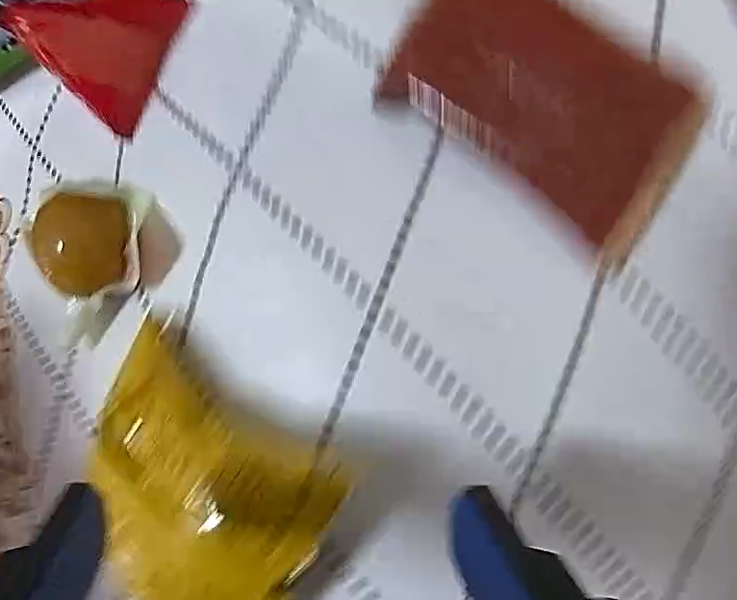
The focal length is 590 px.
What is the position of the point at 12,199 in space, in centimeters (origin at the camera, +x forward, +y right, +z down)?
(21.4, -14.6, -4.4)

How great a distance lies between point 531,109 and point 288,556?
138 millimetres

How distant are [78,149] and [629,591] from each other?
234mm

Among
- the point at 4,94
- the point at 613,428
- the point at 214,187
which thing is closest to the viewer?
the point at 613,428

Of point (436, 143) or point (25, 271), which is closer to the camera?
point (436, 143)

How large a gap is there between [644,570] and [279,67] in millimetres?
179

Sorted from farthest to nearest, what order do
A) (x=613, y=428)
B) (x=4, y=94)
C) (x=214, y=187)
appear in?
1. (x=4, y=94)
2. (x=214, y=187)
3. (x=613, y=428)

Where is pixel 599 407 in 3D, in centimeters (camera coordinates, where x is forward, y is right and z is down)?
(14.1, 5.9, 2.6)

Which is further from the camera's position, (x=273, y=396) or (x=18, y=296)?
(x=18, y=296)

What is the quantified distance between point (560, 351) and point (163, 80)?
0.519 ft

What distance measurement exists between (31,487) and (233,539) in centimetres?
10.3

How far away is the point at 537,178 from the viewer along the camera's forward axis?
15.1 cm

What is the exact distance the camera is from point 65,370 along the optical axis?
0.196 m

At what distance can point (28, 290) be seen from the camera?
0.206 m

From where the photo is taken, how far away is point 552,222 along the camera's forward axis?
5.84 inches

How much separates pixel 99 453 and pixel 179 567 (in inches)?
1.87

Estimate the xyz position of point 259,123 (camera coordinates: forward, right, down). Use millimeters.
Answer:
(176, -32, -55)

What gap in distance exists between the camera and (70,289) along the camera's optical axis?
187mm

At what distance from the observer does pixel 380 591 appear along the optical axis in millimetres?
156

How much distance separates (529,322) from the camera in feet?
0.485

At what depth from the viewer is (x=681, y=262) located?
0.450 ft

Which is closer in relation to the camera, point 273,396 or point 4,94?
point 273,396

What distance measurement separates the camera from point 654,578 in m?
0.130
